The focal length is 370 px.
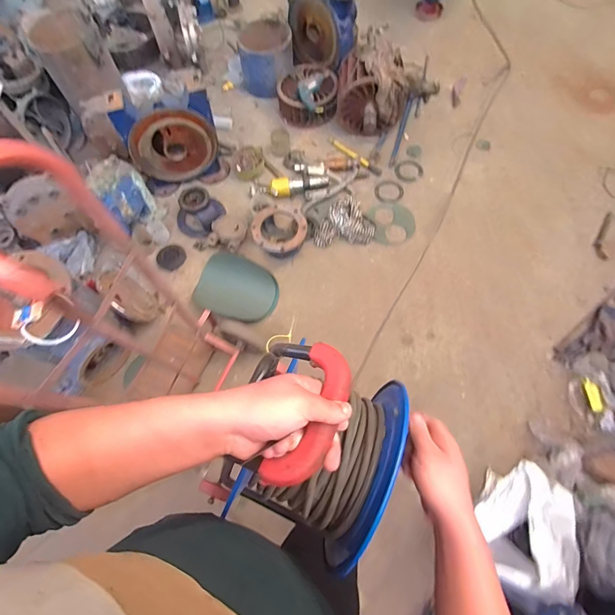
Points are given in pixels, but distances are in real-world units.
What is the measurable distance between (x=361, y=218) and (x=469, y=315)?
64.4 cm

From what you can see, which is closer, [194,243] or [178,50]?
[194,243]

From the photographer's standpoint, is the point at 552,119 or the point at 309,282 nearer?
the point at 309,282

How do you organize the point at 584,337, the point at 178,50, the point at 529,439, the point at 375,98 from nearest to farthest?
1. the point at 529,439
2. the point at 584,337
3. the point at 375,98
4. the point at 178,50

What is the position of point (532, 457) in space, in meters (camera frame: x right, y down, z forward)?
(0.798, 0.534, 1.368)

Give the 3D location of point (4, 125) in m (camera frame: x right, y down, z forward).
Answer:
(-1.178, -0.710, 1.355)

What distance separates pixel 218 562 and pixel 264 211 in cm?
146.0

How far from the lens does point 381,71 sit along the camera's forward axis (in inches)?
68.47

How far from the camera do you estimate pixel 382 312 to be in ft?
5.437

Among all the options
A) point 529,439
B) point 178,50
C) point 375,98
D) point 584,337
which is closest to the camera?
point 529,439

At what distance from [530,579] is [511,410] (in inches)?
25.29

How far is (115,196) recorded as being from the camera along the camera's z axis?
1575 millimetres

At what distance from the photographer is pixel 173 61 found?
2.090m

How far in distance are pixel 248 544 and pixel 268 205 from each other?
1544 millimetres

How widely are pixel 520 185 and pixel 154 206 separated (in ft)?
5.978

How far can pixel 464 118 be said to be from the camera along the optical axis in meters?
2.072

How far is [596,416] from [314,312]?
1.136 meters

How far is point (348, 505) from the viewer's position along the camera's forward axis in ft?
1.654

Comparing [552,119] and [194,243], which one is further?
[552,119]

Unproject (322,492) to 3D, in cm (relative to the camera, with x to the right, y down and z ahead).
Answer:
(2.0, 25.6, 51.3)

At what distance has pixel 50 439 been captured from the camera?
0.330 m

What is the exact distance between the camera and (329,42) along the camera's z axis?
1.949 meters

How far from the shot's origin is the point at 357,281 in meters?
1.716
